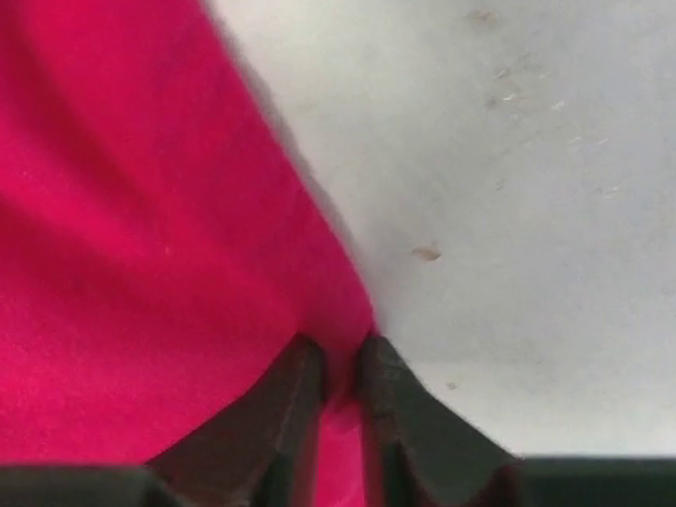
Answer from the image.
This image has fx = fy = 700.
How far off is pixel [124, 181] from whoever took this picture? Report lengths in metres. 0.116
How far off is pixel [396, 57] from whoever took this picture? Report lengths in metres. 0.101
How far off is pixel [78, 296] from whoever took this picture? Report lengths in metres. 0.134
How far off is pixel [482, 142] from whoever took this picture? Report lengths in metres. 0.111
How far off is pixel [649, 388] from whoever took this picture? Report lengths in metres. 0.156
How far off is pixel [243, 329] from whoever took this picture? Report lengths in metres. 0.142
